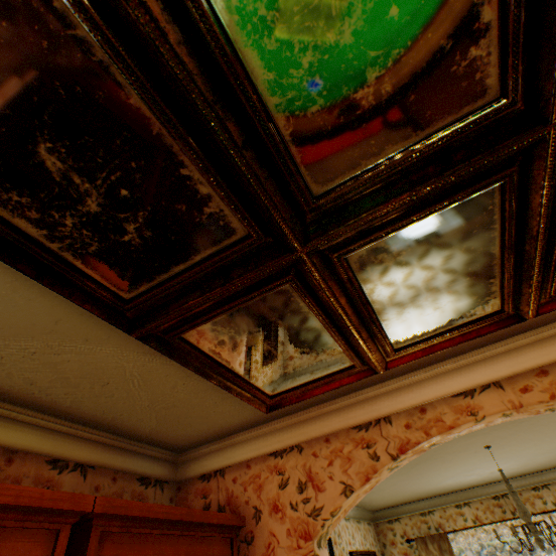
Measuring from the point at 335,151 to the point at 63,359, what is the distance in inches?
72.0

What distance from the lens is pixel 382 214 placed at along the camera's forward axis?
1.33 m

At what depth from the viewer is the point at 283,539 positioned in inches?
92.7

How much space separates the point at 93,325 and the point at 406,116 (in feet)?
5.58

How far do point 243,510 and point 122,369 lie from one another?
1659 millimetres

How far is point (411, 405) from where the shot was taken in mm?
2451

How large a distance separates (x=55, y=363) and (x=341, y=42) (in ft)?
6.82

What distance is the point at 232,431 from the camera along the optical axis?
294 centimetres

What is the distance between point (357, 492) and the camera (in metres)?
2.37

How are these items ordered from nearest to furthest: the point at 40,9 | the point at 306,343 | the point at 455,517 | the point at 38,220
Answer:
the point at 40,9 < the point at 38,220 < the point at 306,343 < the point at 455,517

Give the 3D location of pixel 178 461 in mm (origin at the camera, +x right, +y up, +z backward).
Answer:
(-975, -1812, -3087)

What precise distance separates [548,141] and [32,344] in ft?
8.22

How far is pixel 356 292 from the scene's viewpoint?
5.58ft

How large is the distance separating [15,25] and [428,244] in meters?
1.63

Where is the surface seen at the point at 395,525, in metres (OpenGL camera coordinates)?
(2.82, -5.94, -7.51)

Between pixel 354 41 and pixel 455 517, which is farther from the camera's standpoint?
pixel 455 517

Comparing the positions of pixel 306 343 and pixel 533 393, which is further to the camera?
pixel 533 393

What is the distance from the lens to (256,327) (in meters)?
1.84

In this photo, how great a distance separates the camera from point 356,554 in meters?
6.01

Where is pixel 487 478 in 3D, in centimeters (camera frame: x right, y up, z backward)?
(447, -431, -674)

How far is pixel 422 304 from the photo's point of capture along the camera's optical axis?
1.90 meters

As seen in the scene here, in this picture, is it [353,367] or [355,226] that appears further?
[353,367]

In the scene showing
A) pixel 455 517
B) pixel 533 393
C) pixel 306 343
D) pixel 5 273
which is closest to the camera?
pixel 5 273
